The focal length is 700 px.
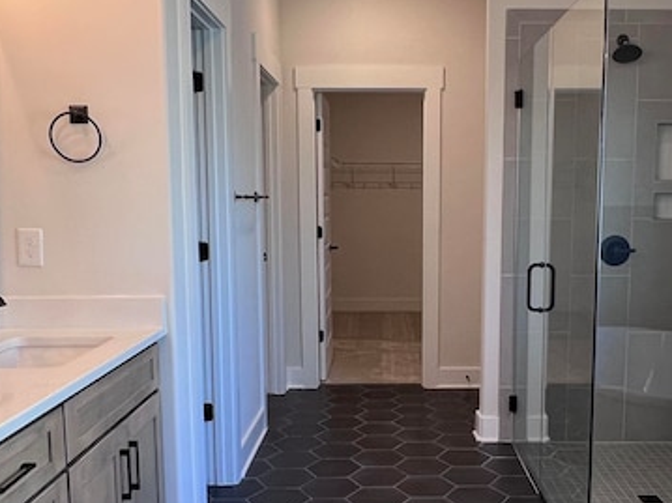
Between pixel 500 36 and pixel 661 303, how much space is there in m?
1.59

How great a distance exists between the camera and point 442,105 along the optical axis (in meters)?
4.68

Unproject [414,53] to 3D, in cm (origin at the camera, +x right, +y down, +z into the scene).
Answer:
(53, -130, 469)

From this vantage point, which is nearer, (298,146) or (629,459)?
(629,459)

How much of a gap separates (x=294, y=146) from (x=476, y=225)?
133 cm

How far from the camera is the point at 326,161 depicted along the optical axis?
5250 mm

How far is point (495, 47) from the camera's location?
11.9 feet

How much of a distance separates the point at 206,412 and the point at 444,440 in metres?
1.39

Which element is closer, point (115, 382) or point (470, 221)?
point (115, 382)

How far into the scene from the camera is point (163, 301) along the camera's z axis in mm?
2407

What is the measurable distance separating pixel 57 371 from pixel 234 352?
5.02 ft

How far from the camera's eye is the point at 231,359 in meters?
3.30

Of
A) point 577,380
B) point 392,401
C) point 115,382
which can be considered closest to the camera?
point 115,382

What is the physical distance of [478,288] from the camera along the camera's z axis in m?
4.76

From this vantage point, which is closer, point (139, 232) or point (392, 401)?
point (139, 232)

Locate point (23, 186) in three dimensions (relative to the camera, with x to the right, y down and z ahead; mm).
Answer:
(-1003, -207, 2411)

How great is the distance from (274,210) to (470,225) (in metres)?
1.31

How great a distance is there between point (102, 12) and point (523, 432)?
2.76 metres

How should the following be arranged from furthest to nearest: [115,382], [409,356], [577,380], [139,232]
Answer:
1. [409,356]
2. [577,380]
3. [139,232]
4. [115,382]

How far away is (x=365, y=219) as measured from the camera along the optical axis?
8058 millimetres

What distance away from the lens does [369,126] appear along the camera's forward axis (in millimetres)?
7932

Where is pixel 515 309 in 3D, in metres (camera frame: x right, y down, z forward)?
(0.98, 0.32, 3.73)

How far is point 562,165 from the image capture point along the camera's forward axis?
327 cm
